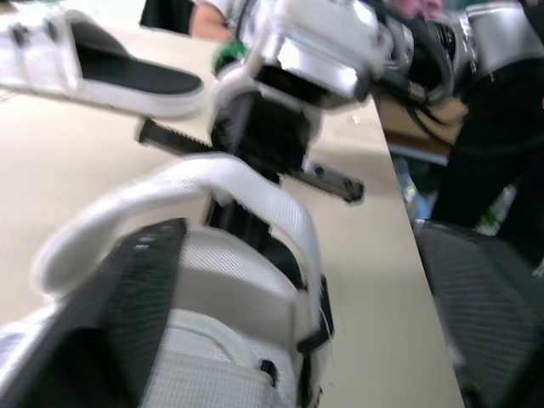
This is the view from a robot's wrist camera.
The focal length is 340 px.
From the camera, how far is the white strap at pixel (255, 191), in inches?
4.3 inches
Less than 3.3 inches between the lens and the spot at pixel (252, 144)? Reply YES or NO.
NO
Would the spot at pixel (236, 253) be more than 3 inches from the camera in this shot? Reply YES or NO.
YES
Depth of the spot at pixel (211, 258) from the viewer, in inches?
4.7 inches
Which of the spot at pixel (506, 78) and the spot at pixel (340, 145) is at the front, depth-wise?
the spot at pixel (506, 78)
